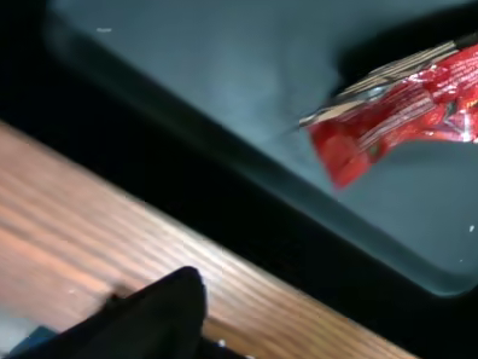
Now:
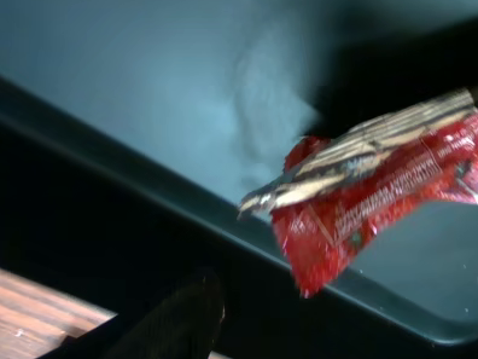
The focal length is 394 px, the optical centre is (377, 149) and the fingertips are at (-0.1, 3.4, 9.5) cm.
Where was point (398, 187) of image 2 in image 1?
[404, 115]
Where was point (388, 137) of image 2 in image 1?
[397, 73]
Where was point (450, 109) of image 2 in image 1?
[440, 52]
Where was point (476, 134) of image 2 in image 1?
[460, 82]
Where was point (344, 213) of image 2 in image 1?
[365, 132]
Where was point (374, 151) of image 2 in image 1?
[388, 82]
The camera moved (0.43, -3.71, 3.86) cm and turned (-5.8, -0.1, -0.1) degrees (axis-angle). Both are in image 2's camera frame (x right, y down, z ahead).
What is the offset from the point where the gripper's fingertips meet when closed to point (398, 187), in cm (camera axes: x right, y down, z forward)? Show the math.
Match in image 1: (404, 115)
Lens distortion: small
Without the rotation = (404, 115) rotated by (5.8, 0.1, 0.1) degrees = (405, 74)
Disparity in y = 74 − 187 = -113 px
Pixels from centre = 74 − 149 = -75 px
Depth = (focal length × move down − pixels from centre × move ahead) ÷ disparity = (394 × (-3.71) − (-75) × 3.86) ÷ (-113) = (-1461.74 − (-289.5)) ÷ (-113) = -1172.24 ÷ (-113) = 10.4 cm
Right of the camera = (x − centre x) × depth ÷ focal length = (398 − 377) × 10.4 ÷ 394 = 0.6 cm
Down from the camera = (y − centre y) × depth ÷ focal length = (187 − 149) × 10.4 ÷ 394 = 1.0 cm
Offset = (right, down, depth) − fingertips = (0.6, 1.0, 10.4) − (-0.1, 3.4, 9.5) = (0.7, -2.4, 0.9) cm
Would the fingertips close on that exact spot? no
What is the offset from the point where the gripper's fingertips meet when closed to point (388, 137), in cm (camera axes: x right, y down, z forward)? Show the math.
Match in image 1: (397, 73)
Lens distortion: small
Without the rotation = (397, 73) rotated by (5.8, 0.1, 0.1) degrees = (398, 31)
Disparity in y = 31 − 137 = -106 px
Pixels from centre = 31 − 149 = -118 px
Depth = (focal length × move down − pixels from centre × move ahead) ÷ disparity = (394 × (-3.71) − (-118) × 3.86) ÷ (-106) = (-1461.74 − (-455.48)) ÷ (-106) = -1006.26 ÷ (-106) = 9.5 cm
Right of the camera = (x − centre x) × depth ÷ focal length = (388 − 377) × 9.5 ÷ 394 = 0.3 cm
Down from the camera = (y − centre y) × depth ÷ focal length = (137 − 149) × 9.5 ÷ 394 = -0.3 cm
Offset = (right, down, depth) − fingertips = (0.3, -0.3, 9.5) − (-0.1, 3.4, 9.5) = (0.4, -3.7, 0.0) cm
Would the fingertips close on that exact spot? no
